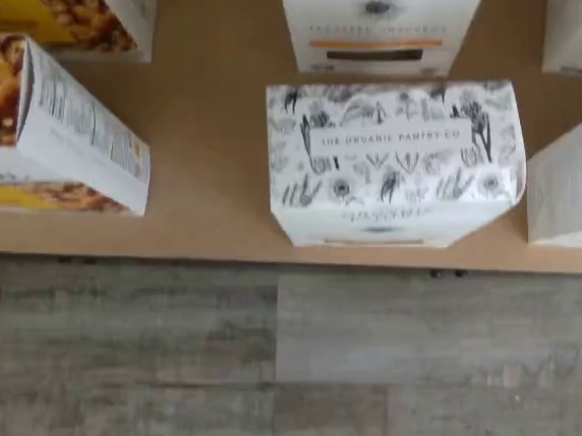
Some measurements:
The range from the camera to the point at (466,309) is 53.3 centimetres.
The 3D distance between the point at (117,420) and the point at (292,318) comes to 17.6 centimetres.
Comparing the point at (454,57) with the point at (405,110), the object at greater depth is the point at (454,57).
